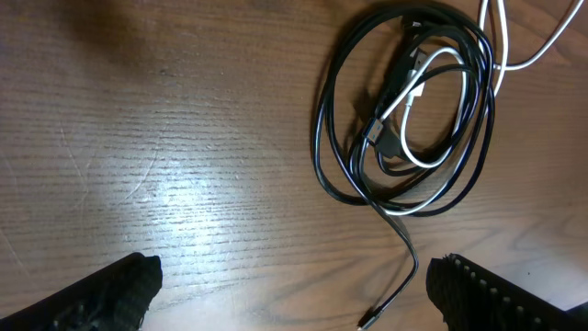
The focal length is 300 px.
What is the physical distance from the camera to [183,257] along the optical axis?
0.625 ft

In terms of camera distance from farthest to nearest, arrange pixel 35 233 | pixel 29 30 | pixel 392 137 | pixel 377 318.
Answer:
pixel 377 318 > pixel 392 137 > pixel 35 233 > pixel 29 30

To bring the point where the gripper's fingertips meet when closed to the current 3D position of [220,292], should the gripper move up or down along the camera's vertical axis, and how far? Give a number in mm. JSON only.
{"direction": "down", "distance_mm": 58}

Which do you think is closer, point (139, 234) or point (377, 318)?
point (139, 234)

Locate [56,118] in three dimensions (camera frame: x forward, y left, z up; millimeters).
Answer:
(133, 108, 22)

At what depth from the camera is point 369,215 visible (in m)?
0.242

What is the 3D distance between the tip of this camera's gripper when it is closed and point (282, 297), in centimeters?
16.7

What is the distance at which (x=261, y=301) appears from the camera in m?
0.237

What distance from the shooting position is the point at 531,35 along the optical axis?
227 mm

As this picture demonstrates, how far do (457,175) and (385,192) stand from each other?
70mm

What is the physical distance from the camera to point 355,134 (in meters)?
0.201

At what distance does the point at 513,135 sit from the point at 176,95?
288 millimetres

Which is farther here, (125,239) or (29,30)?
(125,239)

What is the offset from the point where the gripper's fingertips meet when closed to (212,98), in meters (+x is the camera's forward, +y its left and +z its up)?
(0.060, 0.043, 0.069)

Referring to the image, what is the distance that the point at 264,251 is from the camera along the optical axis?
215mm

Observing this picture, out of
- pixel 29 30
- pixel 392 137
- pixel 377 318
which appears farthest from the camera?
pixel 377 318

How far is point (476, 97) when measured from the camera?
0.218 meters

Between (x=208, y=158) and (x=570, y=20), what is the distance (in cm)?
29.3

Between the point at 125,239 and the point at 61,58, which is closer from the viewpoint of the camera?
the point at 61,58

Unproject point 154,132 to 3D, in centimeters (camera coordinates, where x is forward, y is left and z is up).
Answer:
(15.2, 7.2, 1.7)

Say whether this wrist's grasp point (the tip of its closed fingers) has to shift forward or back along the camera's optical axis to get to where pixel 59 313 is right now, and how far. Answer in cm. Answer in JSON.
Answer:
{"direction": "back", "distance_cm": 3.4}

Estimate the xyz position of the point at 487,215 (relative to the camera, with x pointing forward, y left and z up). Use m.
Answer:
(0.316, -0.204, -0.053)

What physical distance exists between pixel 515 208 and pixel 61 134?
41.4 centimetres

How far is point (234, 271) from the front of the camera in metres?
0.213

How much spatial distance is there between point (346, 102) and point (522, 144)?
211 mm

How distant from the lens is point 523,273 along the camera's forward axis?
16.91 inches

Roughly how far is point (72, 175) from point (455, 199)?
11.40 inches
